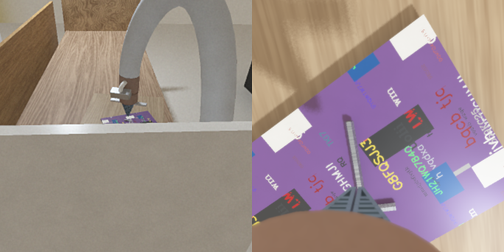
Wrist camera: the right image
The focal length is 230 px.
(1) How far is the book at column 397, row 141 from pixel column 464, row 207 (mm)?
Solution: Roughly 69mm in a straight line.
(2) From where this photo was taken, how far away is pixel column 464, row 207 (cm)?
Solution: Around 16.4cm.
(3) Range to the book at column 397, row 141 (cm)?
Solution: Looks like 15.4cm.
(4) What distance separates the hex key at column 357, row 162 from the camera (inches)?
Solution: The camera is 6.0in from the hex key at column 357, row 162.
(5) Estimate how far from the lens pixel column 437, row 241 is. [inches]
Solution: I'd estimate 7.1in.
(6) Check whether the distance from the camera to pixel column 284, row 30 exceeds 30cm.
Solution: no
